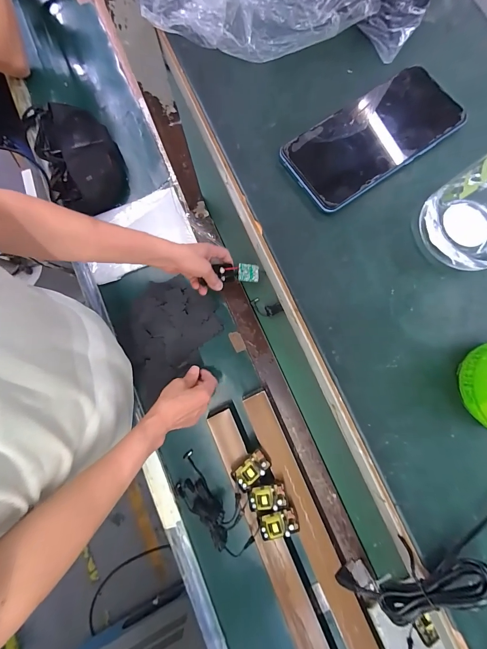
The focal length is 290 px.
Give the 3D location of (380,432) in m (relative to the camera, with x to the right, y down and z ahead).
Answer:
(0.102, 0.076, 0.231)

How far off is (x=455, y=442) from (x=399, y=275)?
0.13m

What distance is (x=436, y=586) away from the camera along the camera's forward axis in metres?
0.22

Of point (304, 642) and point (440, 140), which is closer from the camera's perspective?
point (440, 140)

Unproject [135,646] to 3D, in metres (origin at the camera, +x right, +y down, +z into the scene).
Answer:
(-0.383, 1.115, 1.236)

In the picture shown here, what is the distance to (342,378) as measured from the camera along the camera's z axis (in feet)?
0.76

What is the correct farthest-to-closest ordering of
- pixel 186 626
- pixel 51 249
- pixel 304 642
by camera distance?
pixel 186 626 > pixel 304 642 > pixel 51 249

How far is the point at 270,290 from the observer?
68.0 cm

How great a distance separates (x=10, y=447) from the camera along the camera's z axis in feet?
1.07

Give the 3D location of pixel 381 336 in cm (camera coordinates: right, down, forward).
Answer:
(11.0, 0.6, 23.5)

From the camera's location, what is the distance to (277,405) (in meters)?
0.68

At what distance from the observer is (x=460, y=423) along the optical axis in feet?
0.77

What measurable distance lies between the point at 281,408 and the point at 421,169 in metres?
0.55

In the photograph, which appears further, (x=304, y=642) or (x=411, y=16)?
(x=304, y=642)

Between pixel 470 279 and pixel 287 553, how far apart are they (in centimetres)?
61.5

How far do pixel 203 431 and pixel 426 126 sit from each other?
0.62 meters

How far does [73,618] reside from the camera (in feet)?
4.82

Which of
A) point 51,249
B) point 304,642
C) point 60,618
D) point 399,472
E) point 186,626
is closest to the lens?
point 399,472

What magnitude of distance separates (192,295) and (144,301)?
0.349 feet

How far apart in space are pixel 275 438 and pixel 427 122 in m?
0.57

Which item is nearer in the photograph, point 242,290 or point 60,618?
point 242,290

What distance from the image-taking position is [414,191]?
0.797ft

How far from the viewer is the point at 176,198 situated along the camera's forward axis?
70.3 centimetres
